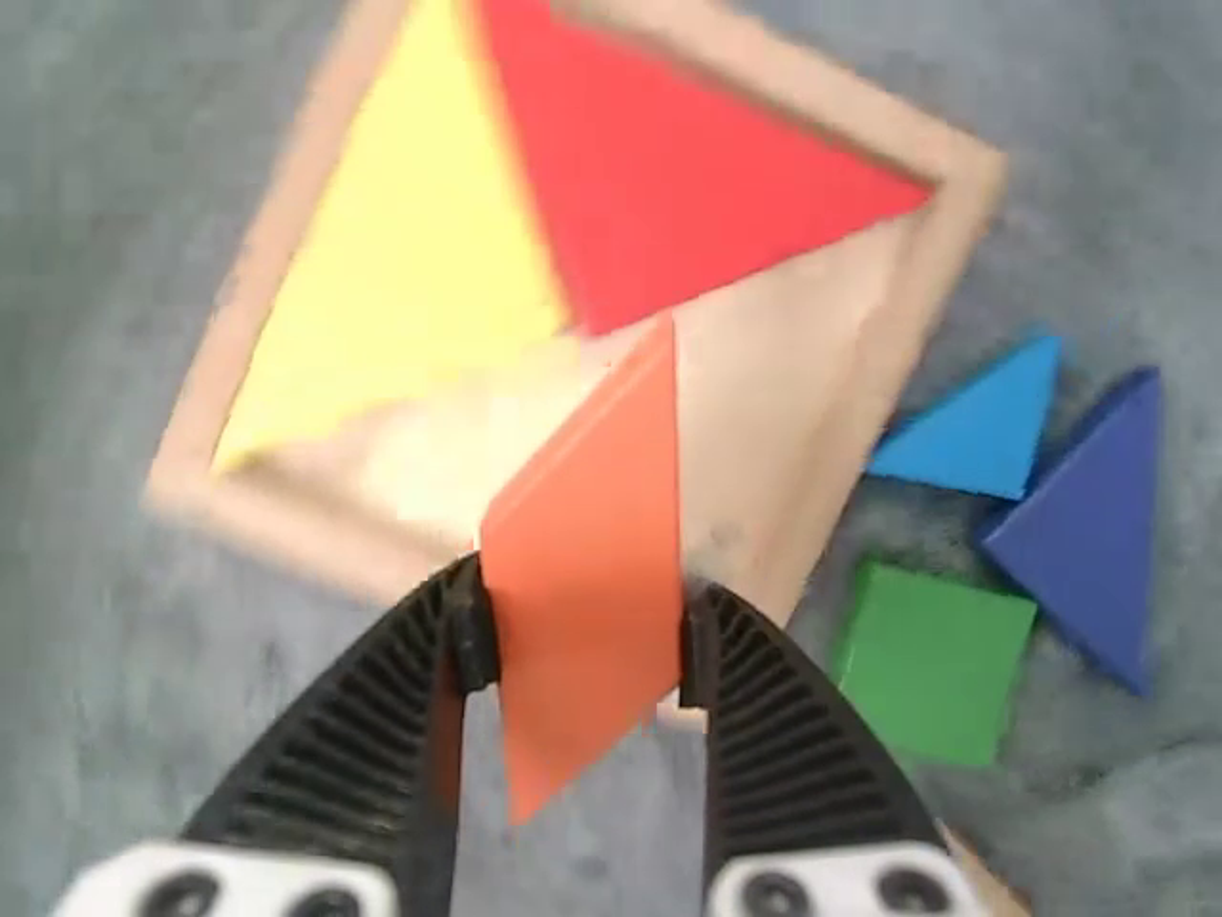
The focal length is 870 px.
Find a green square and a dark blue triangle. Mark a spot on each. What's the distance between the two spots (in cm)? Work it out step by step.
Green square: pixel (936, 661), depth ≈ 17.0 cm
Dark blue triangle: pixel (1089, 524), depth ≈ 16.8 cm
Gap in the image plane ≈ 3.9 cm
Depth gap = 17.0 - 16.8 = 0.2 cm
Total distance = √(gap in the image plane² + depth gap²) = √(3.9² + 0.2²) = 3.9 cm
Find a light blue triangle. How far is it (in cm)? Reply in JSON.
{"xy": [972, 432], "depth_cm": 16.5}
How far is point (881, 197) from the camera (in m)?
0.158
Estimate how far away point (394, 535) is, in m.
0.163
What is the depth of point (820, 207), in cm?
15.8
